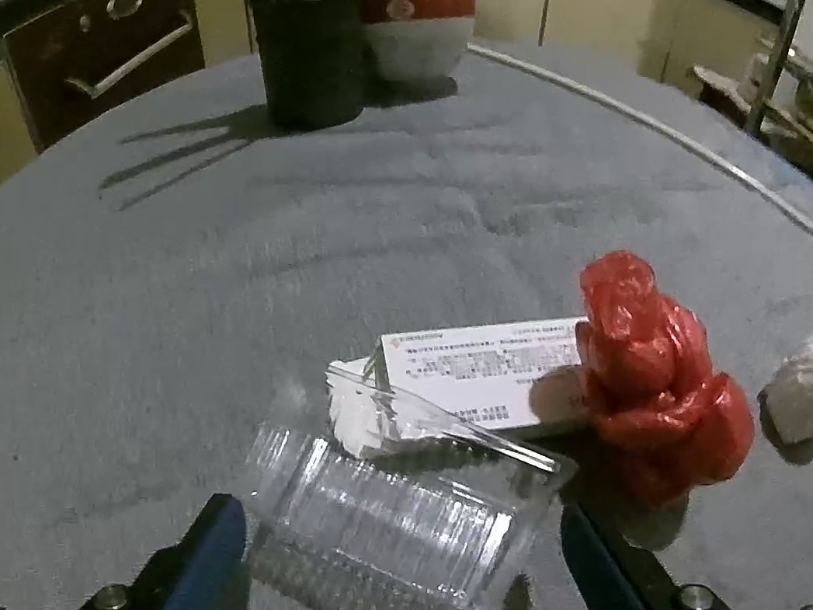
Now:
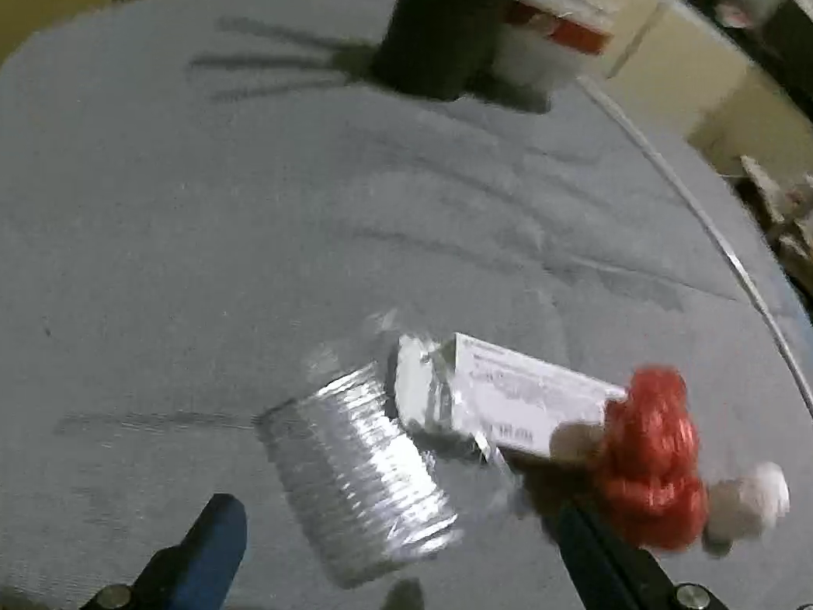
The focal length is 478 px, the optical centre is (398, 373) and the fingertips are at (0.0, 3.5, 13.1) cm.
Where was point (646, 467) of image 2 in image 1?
[645, 384]
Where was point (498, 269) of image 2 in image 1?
[433, 250]
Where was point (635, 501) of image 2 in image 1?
[650, 430]
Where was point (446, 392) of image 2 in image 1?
[387, 406]
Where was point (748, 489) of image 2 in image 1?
[806, 369]
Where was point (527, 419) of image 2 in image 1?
[493, 394]
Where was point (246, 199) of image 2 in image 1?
[165, 279]
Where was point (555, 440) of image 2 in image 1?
[536, 403]
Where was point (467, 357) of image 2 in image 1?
[399, 356]
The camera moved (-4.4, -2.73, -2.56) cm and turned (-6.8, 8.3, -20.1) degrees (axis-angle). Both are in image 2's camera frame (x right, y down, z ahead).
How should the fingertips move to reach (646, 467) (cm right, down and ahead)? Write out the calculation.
Match in image 1: (645, 384)
Lens distortion: too large to triangulate
Depth by eye ≈ 15.6 cm
Right of the camera ≈ 9.1 cm
Down from the camera ≈ 3.4 cm
Offset = (right, down, depth) − fingertips = (9.1, 3.4, 15.6) − (0.0, 3.5, 13.1) = (9.1, -0.1, 2.5) cm
Would the fingertips close on that exact spot? no
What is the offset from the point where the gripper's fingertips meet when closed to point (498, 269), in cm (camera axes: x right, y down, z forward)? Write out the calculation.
Match in image 1: (433, 250)
Lens distortion: small
Corrected for the turn = (433, 250) rotated by (6.8, -8.3, 20.1) degrees = (416, 198)
Shift in x = 416 − 498 = -82 px
Pixels from centre = 416 − 398 = 18 px
Depth = (focal length × move right − pixels from centre × move ahead) ÷ shift = (478 × (-4.4) − 18 × (-2.56)) ÷ (-82) = (-2103.2 − (-46.08)) ÷ (-82) = -2057.12 ÷ (-82) = 25.1 cm
Right of the camera ≈ 5.4 cm
Down from the camera ≈ -5.6 cm
Offset = (right, down, depth) − fingertips = (5.4, -5.6, 25.1) − (0.0, 3.5, 13.1) = (5.4, -9.1, 12.0) cm
Would the fingertips close on that exact spot? no
